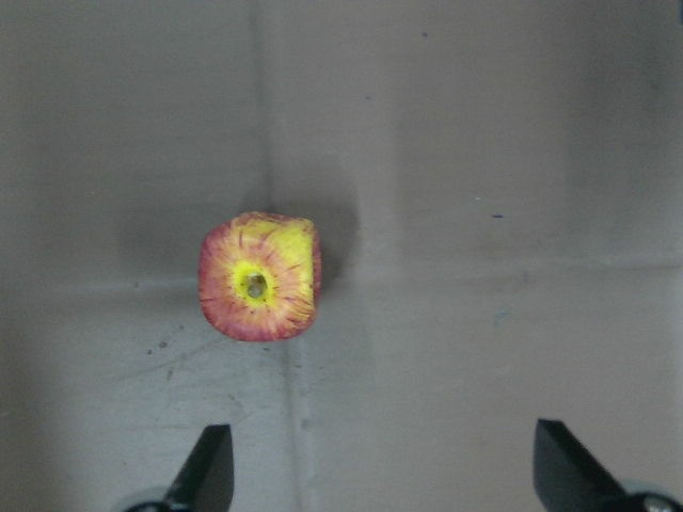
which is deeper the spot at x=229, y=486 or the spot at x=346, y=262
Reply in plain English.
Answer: The farther one is the spot at x=346, y=262.
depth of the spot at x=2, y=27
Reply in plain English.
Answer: It's 28.3 cm away.
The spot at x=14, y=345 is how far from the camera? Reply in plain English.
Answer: Its depth is about 30.6 cm.
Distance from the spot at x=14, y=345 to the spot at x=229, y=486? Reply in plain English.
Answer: I'd say 23.6 cm.
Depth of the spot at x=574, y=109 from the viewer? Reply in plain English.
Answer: It's roughly 28.4 cm from the lens.
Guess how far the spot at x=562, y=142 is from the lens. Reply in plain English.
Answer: It's roughly 28.6 cm from the lens.
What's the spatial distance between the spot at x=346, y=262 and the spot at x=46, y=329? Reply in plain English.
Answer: Approximately 18.9 cm.
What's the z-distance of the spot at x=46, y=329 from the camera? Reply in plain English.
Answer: Roughly 30.5 cm.
